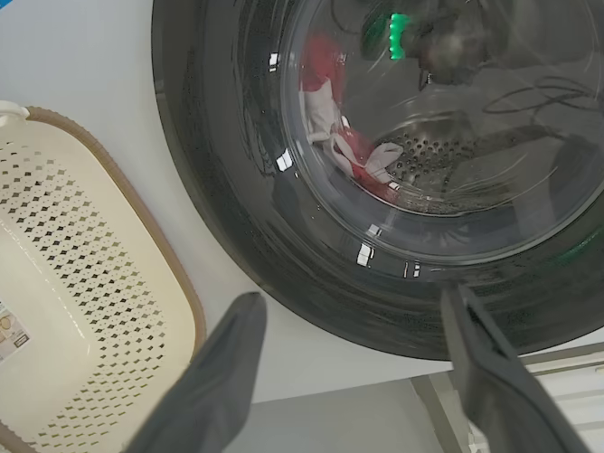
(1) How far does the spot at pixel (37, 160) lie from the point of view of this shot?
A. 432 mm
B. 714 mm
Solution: A.
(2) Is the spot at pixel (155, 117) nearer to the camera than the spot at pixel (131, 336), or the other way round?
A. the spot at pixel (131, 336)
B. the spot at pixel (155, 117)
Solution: B.
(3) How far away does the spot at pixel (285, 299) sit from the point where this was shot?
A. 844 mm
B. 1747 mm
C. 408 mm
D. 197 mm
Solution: C.
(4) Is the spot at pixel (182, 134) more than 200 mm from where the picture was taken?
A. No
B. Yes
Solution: B.
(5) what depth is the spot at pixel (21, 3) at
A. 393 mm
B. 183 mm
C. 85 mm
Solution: A.
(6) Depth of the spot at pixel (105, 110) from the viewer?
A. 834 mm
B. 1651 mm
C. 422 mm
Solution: C.
